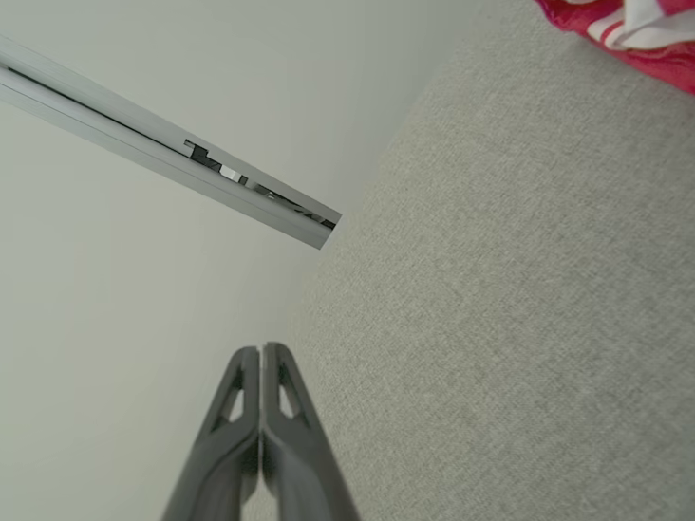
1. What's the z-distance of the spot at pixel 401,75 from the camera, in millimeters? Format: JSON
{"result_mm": 683}
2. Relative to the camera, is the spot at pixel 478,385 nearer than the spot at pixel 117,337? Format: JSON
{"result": true}
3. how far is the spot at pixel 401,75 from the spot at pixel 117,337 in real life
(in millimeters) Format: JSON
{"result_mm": 586}
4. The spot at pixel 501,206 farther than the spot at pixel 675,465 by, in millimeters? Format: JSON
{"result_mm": 108}
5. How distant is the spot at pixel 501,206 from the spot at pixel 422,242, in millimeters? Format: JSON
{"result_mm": 53}
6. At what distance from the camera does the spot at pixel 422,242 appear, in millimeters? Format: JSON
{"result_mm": 287}
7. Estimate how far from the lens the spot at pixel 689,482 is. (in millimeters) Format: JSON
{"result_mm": 135}
